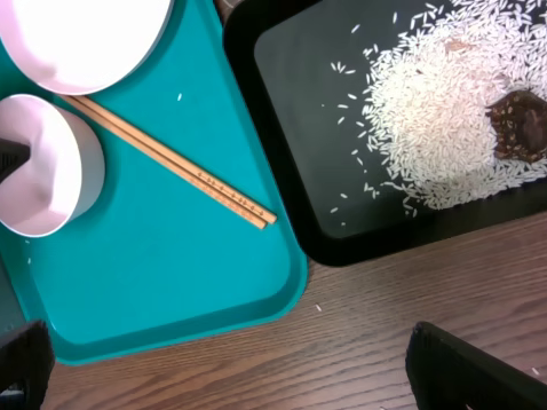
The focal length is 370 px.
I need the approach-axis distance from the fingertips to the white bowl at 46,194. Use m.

For the fingertips to be even with the white bowl at 46,194, the arm must advance 0.249 m.

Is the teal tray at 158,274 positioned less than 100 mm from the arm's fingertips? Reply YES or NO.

NO.

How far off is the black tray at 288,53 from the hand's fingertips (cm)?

The Euclidean distance from the gripper fingertips to the black tray at 288,53 is 23.3 cm.

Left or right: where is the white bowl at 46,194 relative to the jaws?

To grasp the white bowl at 46,194, the jaws have to slide left.

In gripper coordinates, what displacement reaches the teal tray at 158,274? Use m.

The hand-frame displacement from the fingertips to the teal tray at 158,274 is 0.065 m left, 0.128 m down and 0.211 m forward.

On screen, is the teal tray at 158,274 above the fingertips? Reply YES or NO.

YES.

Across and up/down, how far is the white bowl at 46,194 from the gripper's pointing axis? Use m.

To center the white bowl at 46,194 on the tool axis, the gripper moves 0.173 m left and 0.065 m down.

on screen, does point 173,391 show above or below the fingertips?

Point 173,391 appears below the fingertips in the picture.

